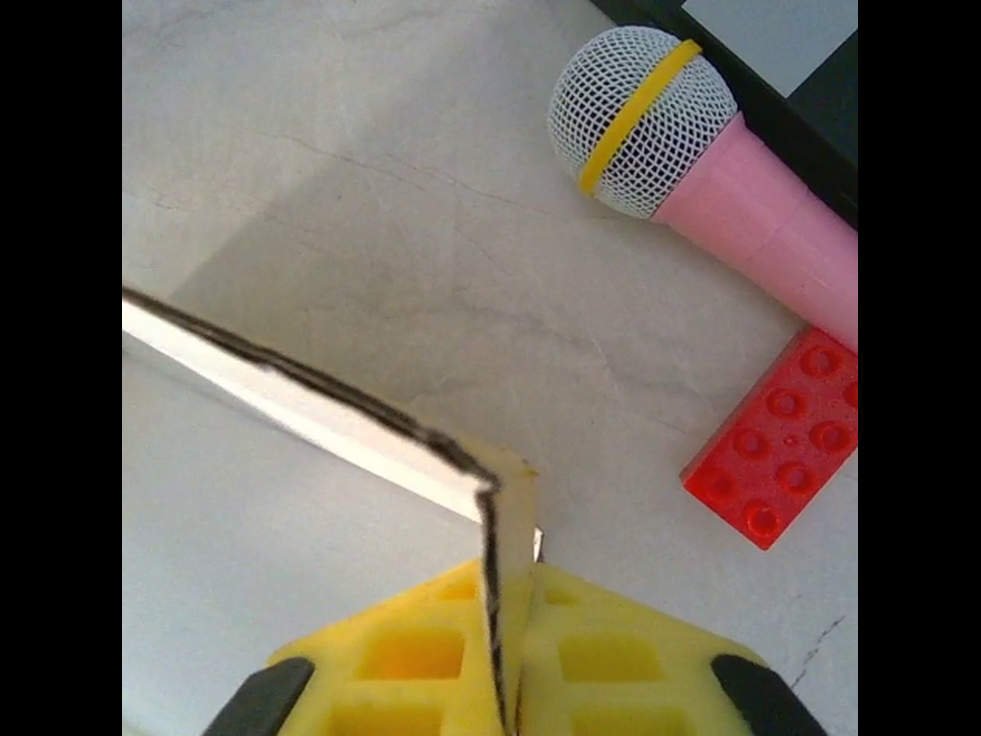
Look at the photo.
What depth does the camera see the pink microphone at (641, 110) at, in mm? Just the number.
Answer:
162
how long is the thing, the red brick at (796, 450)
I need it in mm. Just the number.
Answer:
63
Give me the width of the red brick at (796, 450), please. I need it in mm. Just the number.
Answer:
33
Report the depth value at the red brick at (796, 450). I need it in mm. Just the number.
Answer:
183
